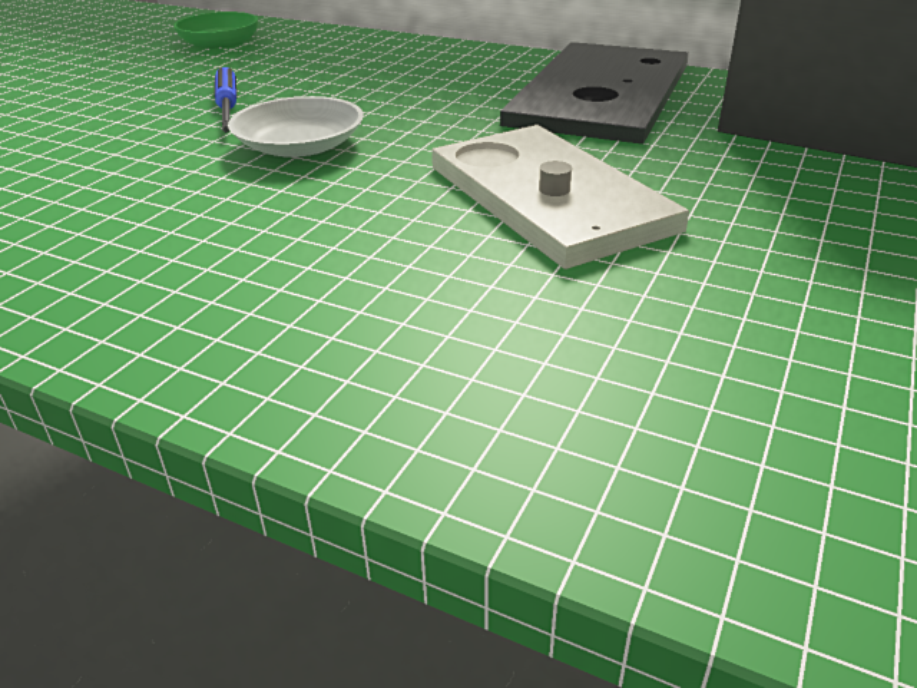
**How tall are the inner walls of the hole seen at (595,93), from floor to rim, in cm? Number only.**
0.7

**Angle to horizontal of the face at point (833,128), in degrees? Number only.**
90

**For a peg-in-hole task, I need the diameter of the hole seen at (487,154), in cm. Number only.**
3.7

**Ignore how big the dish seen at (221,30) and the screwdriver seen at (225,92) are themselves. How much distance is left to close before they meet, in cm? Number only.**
9.7

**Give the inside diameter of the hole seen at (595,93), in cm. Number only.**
3.1

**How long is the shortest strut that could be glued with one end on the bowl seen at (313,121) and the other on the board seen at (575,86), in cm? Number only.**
8.9

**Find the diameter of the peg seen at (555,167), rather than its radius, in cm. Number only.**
1.7

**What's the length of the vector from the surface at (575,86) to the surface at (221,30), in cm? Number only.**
32.0

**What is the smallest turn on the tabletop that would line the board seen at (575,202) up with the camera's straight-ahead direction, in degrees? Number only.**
28

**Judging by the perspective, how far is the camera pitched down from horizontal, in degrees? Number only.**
36

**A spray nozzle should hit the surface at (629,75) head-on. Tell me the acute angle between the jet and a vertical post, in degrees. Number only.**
1

